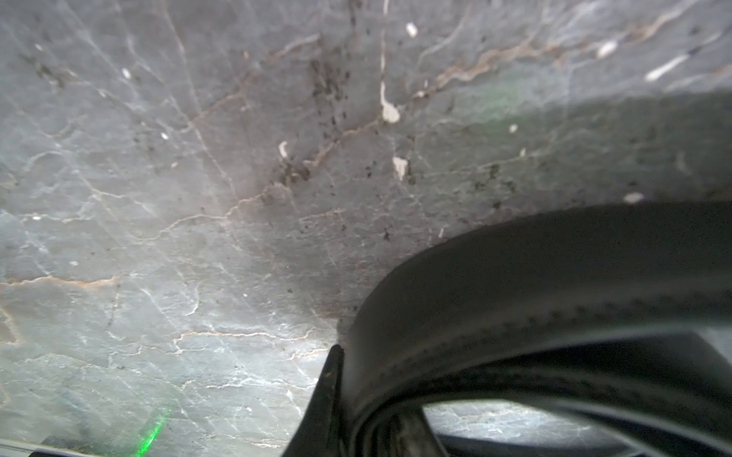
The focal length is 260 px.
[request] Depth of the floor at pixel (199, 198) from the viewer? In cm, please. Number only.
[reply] 7.7
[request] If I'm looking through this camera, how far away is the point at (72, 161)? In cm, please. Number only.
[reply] 7.7
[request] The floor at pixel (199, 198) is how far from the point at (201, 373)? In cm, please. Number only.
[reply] 9.2
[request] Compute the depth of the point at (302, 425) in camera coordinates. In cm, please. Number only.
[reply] 6.1
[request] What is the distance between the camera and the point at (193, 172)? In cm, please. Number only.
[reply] 7.3
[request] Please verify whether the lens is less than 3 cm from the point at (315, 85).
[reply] No.
